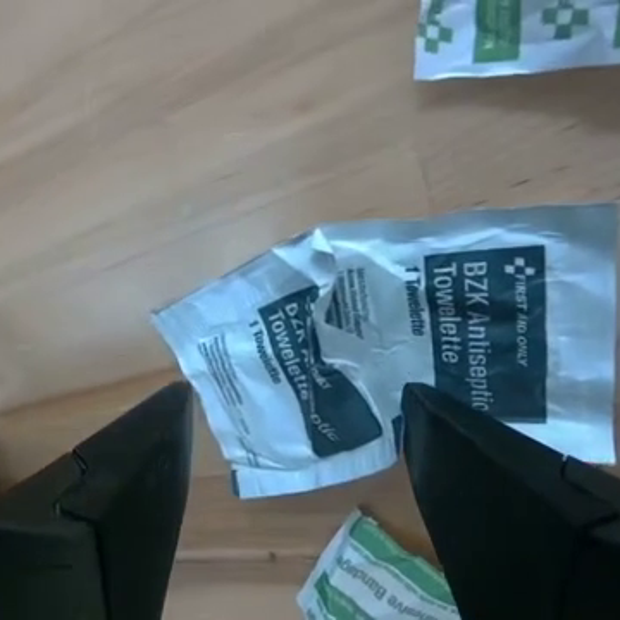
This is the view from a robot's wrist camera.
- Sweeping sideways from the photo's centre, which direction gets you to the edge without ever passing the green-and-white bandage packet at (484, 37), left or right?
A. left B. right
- A
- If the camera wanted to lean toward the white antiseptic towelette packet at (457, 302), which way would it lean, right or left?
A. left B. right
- B
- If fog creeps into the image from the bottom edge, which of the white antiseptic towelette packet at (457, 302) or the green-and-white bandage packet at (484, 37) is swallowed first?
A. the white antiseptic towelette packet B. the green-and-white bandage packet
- A
